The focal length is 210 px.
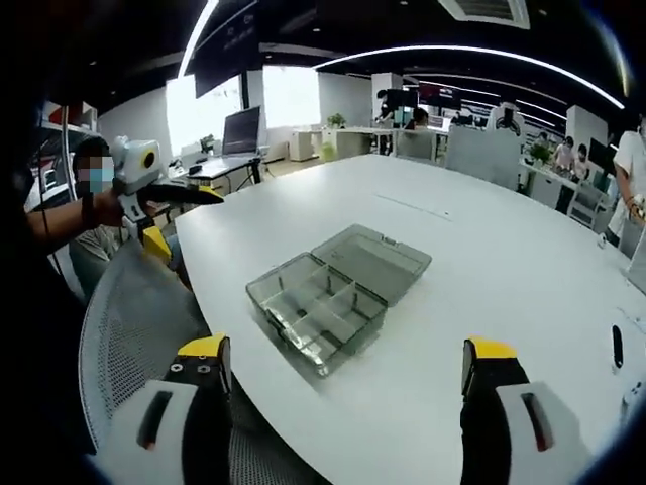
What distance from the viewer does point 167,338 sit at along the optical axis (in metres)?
0.186

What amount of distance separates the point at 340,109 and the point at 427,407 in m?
6.334

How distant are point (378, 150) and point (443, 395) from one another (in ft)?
14.503

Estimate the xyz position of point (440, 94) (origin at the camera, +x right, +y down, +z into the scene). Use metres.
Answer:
(1.418, -2.109, 2.161)

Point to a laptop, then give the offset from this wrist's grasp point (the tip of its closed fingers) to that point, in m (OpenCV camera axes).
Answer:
(242, 129), offset (-0.479, -0.617, 0.718)

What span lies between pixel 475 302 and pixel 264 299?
334mm

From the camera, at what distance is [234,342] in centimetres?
24.8

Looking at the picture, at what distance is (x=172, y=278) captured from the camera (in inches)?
11.55

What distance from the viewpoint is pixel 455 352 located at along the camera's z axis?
22.0 centimetres

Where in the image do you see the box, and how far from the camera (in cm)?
(318, 308), 23.8 cm

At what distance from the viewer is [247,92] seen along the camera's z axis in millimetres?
782

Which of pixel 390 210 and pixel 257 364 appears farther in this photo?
pixel 390 210

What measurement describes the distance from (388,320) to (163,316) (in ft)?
1.052

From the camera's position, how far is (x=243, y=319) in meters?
0.283

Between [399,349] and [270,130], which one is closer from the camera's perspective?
[399,349]

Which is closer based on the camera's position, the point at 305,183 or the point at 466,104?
the point at 305,183

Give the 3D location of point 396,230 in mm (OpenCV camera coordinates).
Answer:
(132, -34, 477)

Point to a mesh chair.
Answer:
(131, 333)

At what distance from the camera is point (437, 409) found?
161 mm

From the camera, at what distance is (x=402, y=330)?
26.0cm
